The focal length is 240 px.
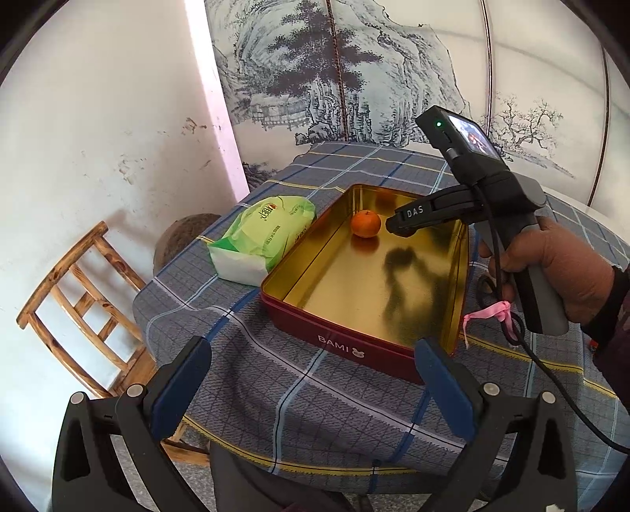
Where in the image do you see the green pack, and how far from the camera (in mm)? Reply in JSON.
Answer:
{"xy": [268, 236], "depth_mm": 264}

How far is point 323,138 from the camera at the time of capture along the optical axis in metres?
0.797

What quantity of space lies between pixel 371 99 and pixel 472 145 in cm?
66.8

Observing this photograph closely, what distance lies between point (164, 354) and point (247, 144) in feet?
3.118

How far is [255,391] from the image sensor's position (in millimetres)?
191

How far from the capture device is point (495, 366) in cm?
16.9

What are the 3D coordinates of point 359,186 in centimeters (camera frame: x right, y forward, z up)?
(6.9, 34.6, 12.2)

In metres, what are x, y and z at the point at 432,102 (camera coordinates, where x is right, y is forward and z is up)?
(0.376, 0.562, 0.519)

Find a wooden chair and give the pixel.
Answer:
(79, 292)

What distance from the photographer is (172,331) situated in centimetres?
21.6

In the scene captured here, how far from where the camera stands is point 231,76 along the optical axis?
27.34 inches

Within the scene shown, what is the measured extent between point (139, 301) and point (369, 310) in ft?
1.055

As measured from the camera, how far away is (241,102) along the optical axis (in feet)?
2.541

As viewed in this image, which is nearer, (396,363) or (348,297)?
(396,363)

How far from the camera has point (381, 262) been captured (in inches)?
11.61

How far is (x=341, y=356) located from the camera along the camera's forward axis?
0.209 metres

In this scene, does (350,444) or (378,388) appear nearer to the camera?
(350,444)

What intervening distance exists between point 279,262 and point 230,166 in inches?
38.91

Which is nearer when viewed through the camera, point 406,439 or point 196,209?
point 406,439
